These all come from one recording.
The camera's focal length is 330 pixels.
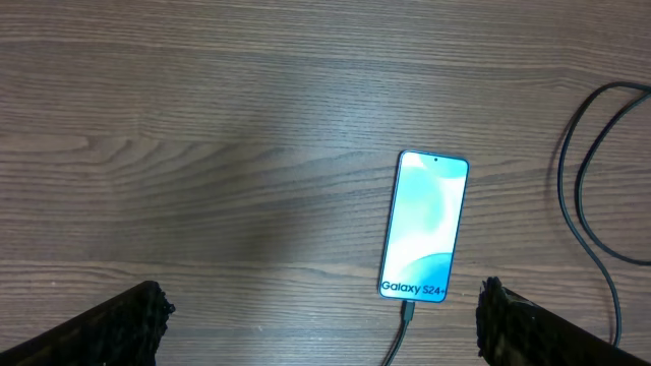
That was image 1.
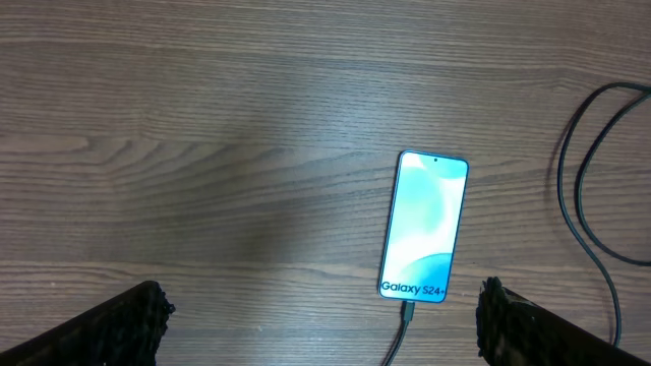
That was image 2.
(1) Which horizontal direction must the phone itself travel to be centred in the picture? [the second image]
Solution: Left
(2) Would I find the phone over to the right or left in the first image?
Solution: Right
